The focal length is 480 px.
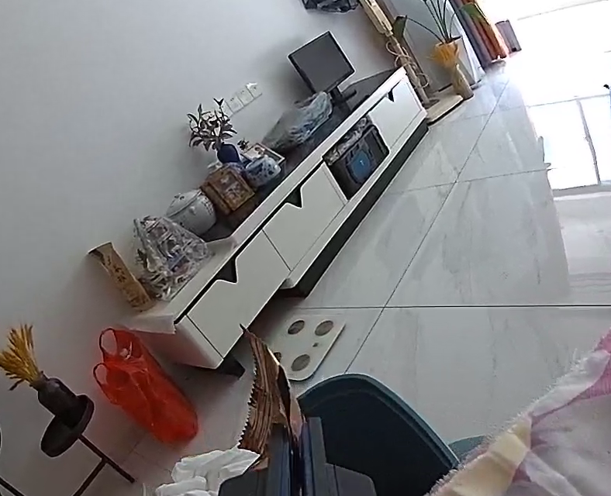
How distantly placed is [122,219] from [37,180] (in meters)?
0.368

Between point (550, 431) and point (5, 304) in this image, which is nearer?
point (550, 431)

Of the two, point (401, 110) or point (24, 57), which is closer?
point (24, 57)

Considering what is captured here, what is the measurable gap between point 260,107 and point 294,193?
25.64 inches

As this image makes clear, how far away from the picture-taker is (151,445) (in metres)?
1.554

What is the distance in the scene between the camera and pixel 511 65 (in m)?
3.021

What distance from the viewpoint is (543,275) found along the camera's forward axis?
128.0 cm

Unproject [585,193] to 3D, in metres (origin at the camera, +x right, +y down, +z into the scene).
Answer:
(0.993, -0.228, 1.489)

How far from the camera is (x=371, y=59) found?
9.604 ft

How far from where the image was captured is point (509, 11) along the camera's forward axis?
141.61 inches

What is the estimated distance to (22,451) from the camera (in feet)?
4.239

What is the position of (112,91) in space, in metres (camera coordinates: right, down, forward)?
(-0.758, -0.654, 1.742)

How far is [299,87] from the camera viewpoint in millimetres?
2488

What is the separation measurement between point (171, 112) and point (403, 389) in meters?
1.447

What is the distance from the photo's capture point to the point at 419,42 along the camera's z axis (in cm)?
289.2

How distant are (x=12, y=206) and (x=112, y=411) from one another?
32.31 inches

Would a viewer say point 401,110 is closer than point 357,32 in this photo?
Yes

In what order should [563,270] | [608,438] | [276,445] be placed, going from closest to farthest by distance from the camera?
[276,445] → [608,438] → [563,270]

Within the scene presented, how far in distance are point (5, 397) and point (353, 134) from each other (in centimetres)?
180.1

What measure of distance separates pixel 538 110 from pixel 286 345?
70.27 inches

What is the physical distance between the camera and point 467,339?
4.047ft

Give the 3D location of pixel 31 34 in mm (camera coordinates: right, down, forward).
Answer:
(-1044, -882, 1514)

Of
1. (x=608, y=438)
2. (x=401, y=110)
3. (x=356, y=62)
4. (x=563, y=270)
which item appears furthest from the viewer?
(x=356, y=62)
